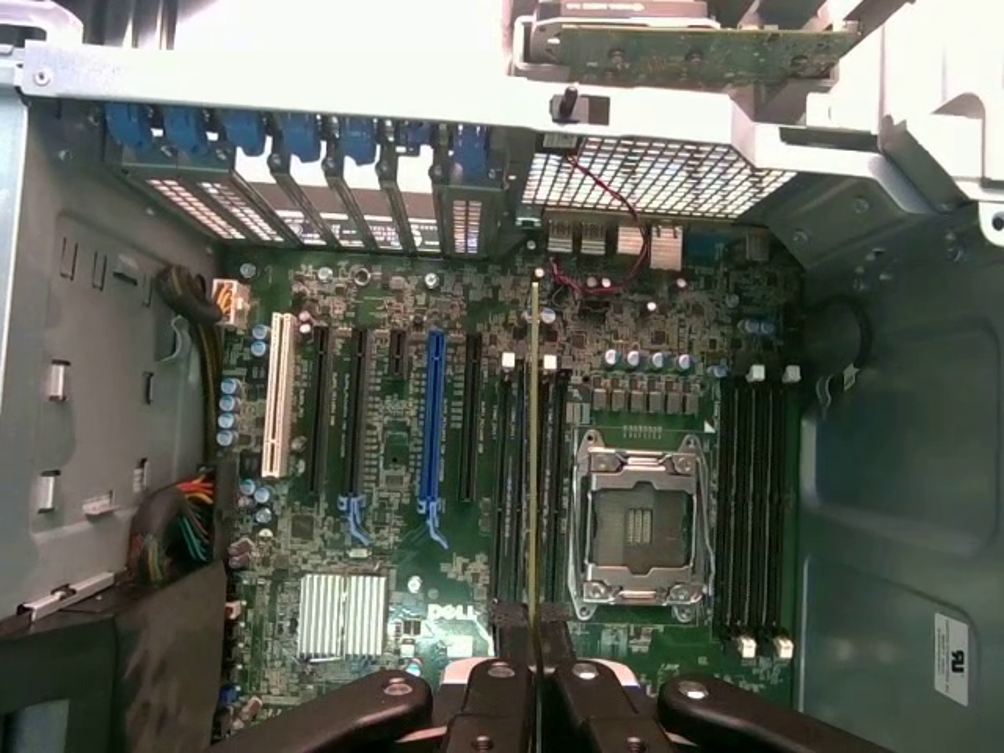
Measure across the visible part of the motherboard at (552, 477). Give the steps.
Actual size ≈ 30.6 cm
Edges: (241, 489), (796, 469)
Size in the image = √((796 − 241)² + (489 − 469)²) = 555 px
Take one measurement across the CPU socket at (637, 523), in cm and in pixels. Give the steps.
Actual size ≈ 8.4 cm
Edges: (637, 451), (637, 604)
Size in the image = 604 − 451 = 153 px
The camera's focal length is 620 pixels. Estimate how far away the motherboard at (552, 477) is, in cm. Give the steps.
Depth = focal length × actual size / size in the image = 620 × 30.6 / 555 = 34.2 cm
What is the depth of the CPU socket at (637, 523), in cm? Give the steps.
Depth = focal length × actual size / size in the image = 620 × 8.4 / 153 = 34.0 cm
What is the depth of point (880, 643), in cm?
27.7
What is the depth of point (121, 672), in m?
0.215
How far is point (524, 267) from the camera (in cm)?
34.8
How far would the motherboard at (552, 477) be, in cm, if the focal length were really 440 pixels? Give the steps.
Depth = focal length × actual size / size in the image = 440 × 30.6 / 555 = 24.3 cm
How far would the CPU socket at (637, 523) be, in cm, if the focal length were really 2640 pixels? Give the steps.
Depth = focal length × actual size / size in the image = 2640 × 8.4 / 153 = 144.9 cm
